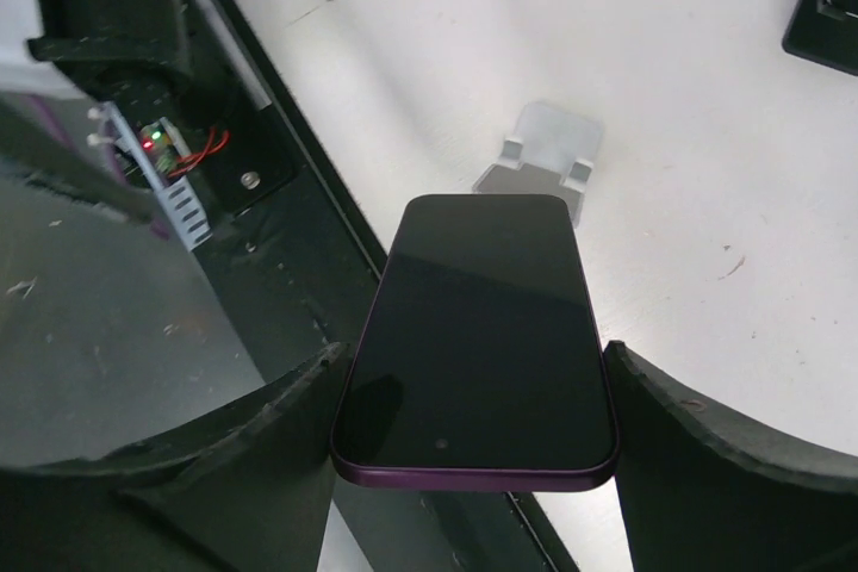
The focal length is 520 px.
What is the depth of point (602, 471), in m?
0.116
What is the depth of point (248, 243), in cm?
43.3
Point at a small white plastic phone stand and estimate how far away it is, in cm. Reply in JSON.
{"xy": [541, 149], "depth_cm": 41.3}
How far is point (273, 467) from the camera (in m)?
0.092
